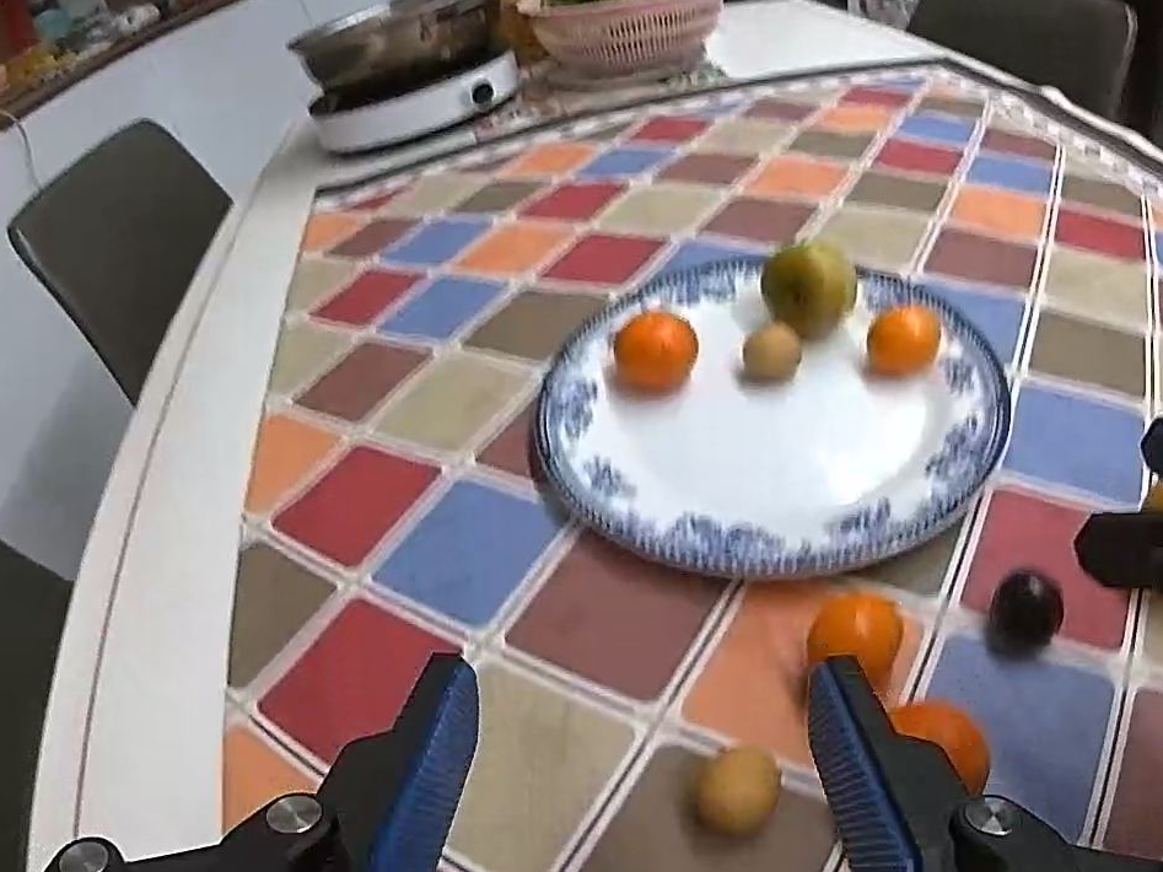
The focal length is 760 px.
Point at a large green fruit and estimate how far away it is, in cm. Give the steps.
Location: (811, 279)
Edges: (776, 253), (842, 319)
Size in the image = √((842 − 776)² + (319 − 253)²) = 93 px
Real size ≈ 4.6 cm
Depth = focal length × real size / size in the image = 760 × 4.6 / 93 = 37.6 cm
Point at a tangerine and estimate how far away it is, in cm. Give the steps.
Location: (653, 351)
Edges: (613, 351), (698, 351)
Size in the image = 698 − 613 = 85 px
Real size ≈ 4.0 cm
Depth = focal length × real size / size in the image = 760 × 4.0 / 85 = 35.8 cm
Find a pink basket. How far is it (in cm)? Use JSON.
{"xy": [653, 30], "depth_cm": 69.5}
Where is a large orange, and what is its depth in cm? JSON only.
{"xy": [941, 722], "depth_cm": 19.6}
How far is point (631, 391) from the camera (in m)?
0.365
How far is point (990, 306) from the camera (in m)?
0.384
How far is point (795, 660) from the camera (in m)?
0.256
